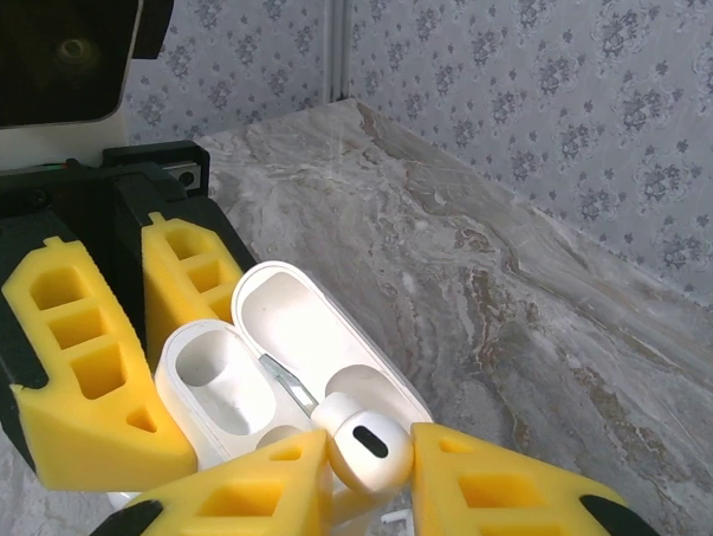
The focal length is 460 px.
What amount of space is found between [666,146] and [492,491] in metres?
0.57

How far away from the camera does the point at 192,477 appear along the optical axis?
0.07m

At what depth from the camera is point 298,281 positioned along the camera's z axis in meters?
0.11

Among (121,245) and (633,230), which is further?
(633,230)

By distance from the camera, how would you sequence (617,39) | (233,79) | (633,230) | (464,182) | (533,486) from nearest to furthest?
(533,486) < (617,39) < (633,230) < (464,182) < (233,79)

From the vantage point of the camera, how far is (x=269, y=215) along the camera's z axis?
59.8 centimetres

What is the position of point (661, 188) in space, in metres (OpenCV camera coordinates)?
(0.356, -0.093, 0.529)

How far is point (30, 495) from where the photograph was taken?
0.34 metres

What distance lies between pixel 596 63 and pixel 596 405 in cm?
39.0

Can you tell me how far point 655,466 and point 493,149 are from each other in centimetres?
47.2

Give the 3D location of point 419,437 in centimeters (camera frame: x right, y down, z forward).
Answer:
(1.1, 3.1, 8.4)

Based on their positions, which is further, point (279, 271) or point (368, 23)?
point (368, 23)

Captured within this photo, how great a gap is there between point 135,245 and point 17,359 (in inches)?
1.89

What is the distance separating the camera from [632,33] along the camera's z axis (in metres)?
0.49

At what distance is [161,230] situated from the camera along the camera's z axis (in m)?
0.13

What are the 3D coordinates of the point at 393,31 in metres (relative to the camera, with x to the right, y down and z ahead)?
(0.061, -0.392, 0.764)

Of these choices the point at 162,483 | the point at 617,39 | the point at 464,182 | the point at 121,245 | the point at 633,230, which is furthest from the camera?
the point at 464,182

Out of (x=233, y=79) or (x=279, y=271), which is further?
(x=233, y=79)

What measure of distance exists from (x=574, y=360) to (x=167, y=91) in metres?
0.69

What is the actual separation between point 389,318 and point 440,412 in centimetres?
11.4

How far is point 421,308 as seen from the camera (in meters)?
0.49

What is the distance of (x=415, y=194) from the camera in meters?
0.65

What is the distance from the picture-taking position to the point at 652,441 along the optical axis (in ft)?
1.29
